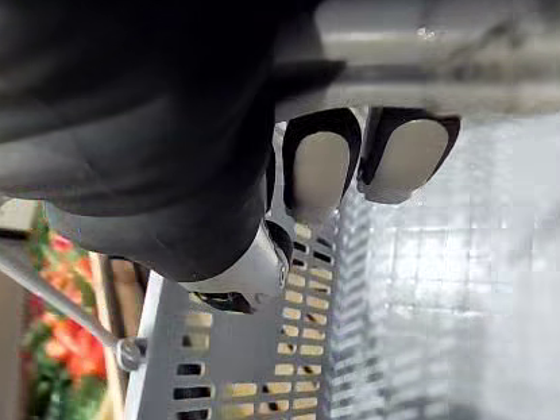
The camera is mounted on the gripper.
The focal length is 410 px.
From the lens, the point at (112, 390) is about 50.6 centimeters away.
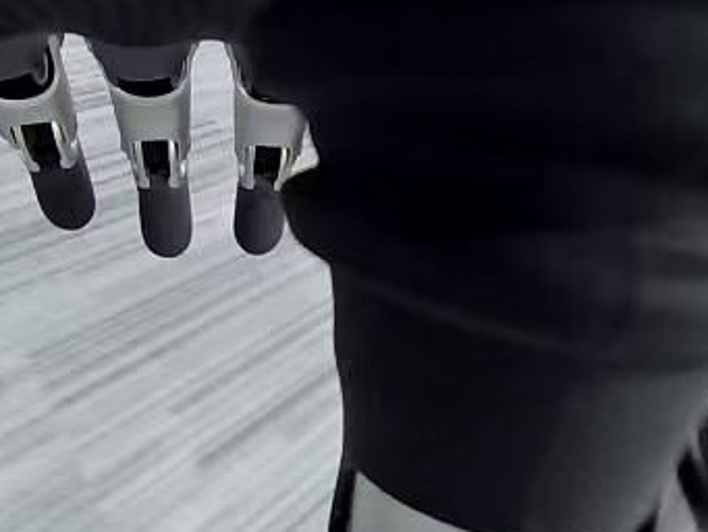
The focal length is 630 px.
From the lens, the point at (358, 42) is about 5.2 centimeters away.
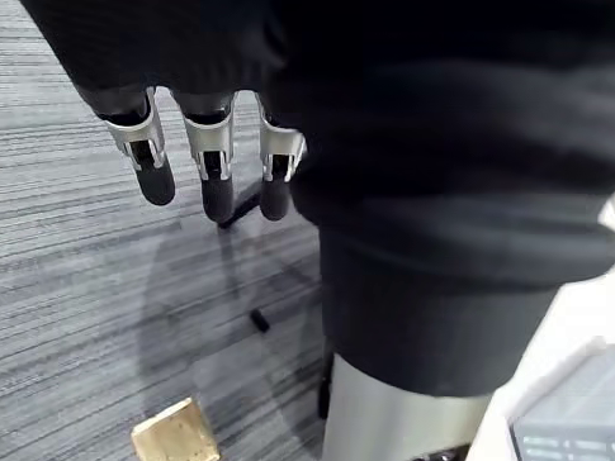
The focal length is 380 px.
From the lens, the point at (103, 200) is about 57.4 centimeters away.
